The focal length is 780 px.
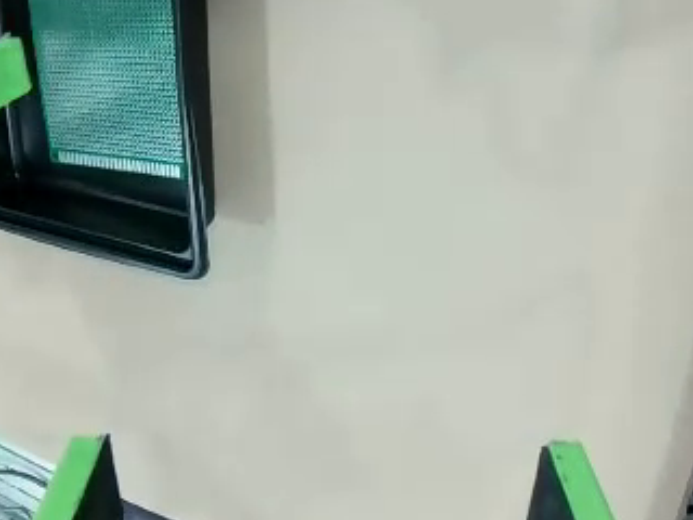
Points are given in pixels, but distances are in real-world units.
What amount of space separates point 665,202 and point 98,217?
0.223m

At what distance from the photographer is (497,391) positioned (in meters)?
0.291

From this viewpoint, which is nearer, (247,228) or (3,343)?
(247,228)

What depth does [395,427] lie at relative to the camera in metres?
0.320

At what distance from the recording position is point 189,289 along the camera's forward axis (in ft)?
1.103

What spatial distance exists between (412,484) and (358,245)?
114 millimetres

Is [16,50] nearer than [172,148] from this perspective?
Yes

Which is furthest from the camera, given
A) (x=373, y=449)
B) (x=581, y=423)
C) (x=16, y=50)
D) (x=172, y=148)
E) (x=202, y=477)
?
(x=202, y=477)

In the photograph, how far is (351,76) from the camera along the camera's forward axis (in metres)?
0.261

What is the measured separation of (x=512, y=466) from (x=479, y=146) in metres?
0.134

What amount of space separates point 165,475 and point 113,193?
0.547 feet

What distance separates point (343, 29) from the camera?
0.836ft

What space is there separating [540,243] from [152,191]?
161 mm

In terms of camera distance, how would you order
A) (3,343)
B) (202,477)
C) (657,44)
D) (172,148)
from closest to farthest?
(657,44) < (172,148) < (202,477) < (3,343)

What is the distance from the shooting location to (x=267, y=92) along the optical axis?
27.8 centimetres

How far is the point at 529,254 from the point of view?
0.859ft

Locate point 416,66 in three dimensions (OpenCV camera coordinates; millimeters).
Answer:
(23, -64, 249)

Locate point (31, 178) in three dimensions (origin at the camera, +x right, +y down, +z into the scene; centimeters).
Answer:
(-14.8, -3.8, 34.2)

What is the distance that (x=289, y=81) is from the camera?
272mm

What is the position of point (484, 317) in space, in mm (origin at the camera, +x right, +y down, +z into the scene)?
(50, 21, 280)

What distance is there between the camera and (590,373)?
27.1cm

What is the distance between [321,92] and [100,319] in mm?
178
